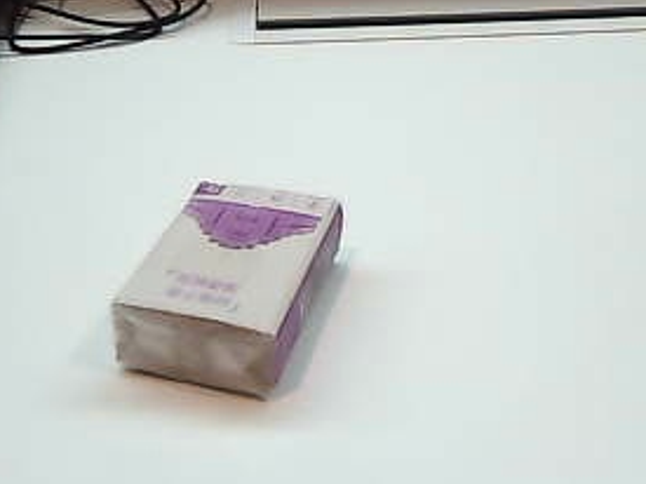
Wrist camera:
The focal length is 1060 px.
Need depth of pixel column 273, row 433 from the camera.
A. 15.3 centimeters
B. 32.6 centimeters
B
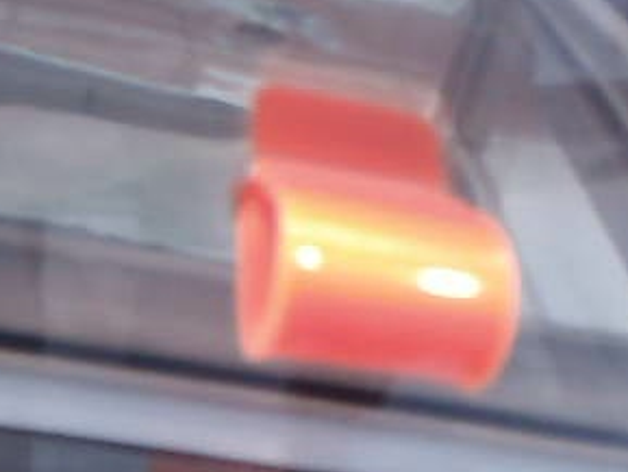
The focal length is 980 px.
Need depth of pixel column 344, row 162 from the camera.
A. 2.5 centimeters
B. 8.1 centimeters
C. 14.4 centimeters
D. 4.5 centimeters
B
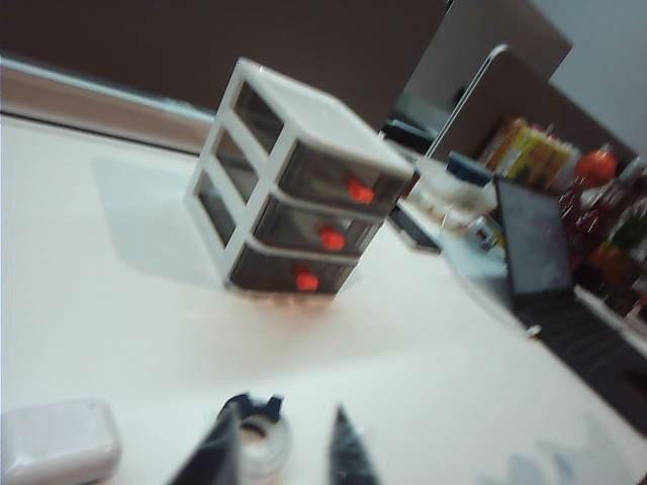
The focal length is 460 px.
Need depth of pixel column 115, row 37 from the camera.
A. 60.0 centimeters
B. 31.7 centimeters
A
